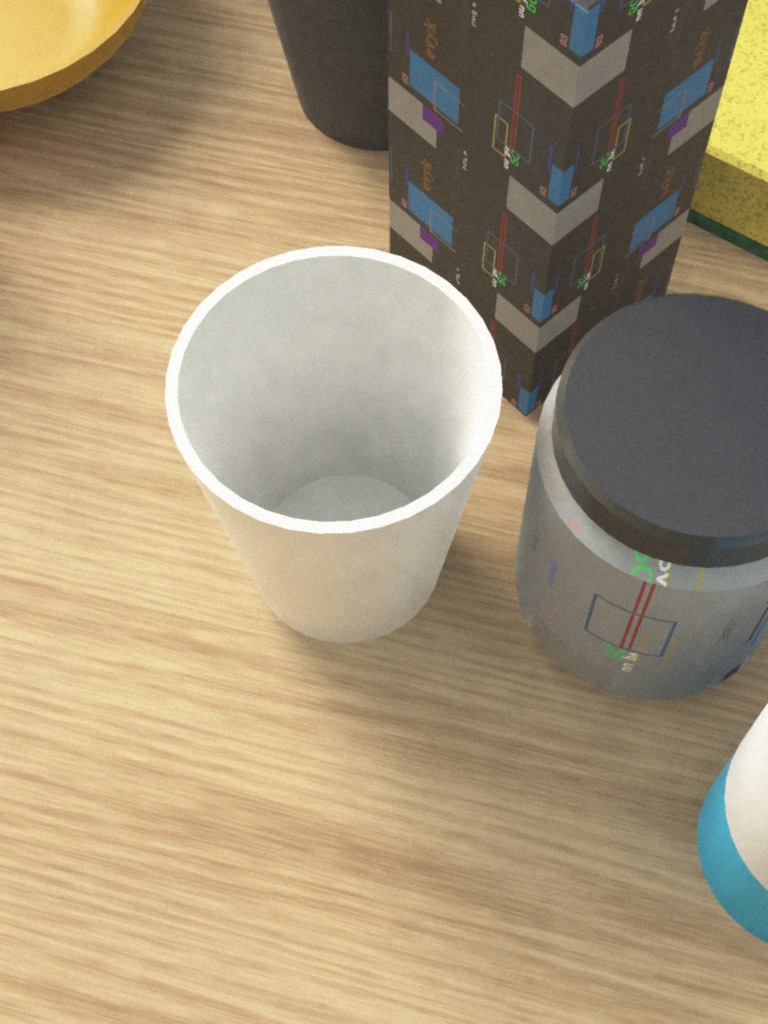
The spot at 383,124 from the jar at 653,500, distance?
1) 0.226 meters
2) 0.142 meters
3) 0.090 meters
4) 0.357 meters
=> 1) 0.226 meters
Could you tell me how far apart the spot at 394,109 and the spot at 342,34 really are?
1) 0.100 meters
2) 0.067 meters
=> 2) 0.067 meters
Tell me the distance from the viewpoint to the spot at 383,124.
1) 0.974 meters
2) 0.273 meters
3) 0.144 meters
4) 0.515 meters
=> 4) 0.515 meters
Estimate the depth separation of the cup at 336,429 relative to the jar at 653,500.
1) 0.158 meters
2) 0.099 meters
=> 2) 0.099 meters
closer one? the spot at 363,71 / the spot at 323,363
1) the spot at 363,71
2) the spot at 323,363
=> 2) the spot at 323,363
